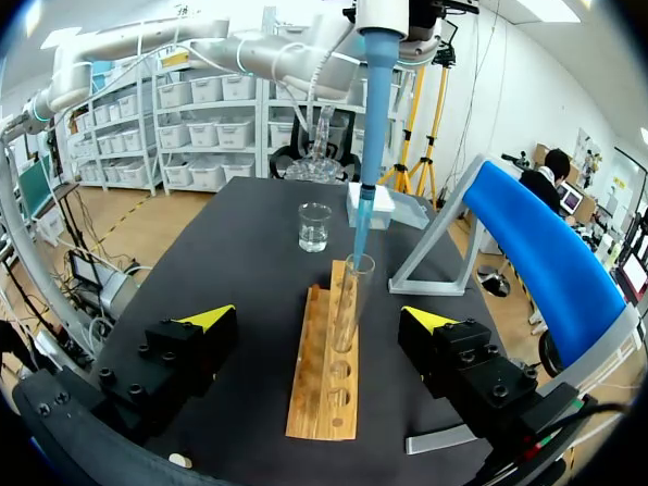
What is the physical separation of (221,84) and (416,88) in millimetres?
1576

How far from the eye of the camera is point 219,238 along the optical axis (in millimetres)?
475

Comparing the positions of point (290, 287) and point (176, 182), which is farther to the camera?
point (176, 182)

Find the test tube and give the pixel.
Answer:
(347,300)

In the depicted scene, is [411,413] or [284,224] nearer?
[411,413]

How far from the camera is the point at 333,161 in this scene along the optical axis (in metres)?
1.580

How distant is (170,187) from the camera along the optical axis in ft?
6.625

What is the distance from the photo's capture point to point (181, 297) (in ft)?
1.113

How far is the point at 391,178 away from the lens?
1.892 m

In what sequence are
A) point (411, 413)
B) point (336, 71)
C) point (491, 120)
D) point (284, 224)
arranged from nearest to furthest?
point (411, 413)
point (336, 71)
point (284, 224)
point (491, 120)

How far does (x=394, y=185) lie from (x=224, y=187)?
1.562 m

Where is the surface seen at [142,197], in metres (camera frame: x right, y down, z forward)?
(-2.078, -0.489, 1.993)

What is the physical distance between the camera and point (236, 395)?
0.767ft

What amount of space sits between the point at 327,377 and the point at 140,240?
199.4cm

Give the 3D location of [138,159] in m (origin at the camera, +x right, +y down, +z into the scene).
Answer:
(-2.257, -0.977, 1.971)

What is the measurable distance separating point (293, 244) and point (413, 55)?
416mm

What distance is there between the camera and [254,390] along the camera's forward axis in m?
0.244

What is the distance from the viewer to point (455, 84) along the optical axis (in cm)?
164.2
